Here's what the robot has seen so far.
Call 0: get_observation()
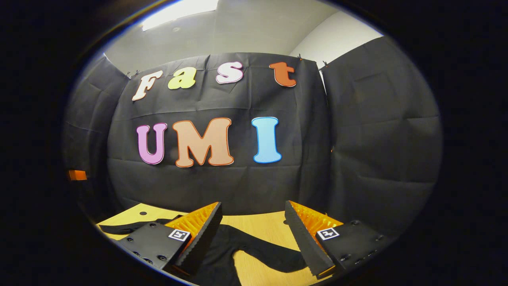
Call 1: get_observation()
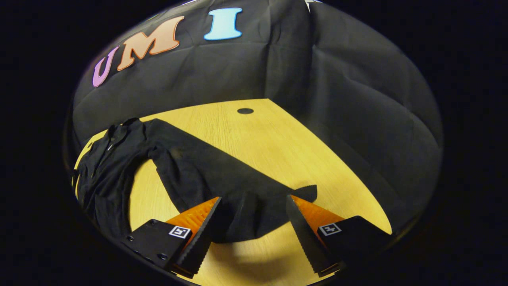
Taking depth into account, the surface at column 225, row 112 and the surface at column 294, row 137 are 0.22 metres apart.
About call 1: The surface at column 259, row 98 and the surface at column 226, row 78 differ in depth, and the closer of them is the surface at column 226, row 78.
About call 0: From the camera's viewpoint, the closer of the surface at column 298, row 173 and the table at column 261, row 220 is the table at column 261, row 220.
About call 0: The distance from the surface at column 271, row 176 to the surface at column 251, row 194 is 0.16 metres.
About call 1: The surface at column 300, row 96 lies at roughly 0.63 metres from the camera.
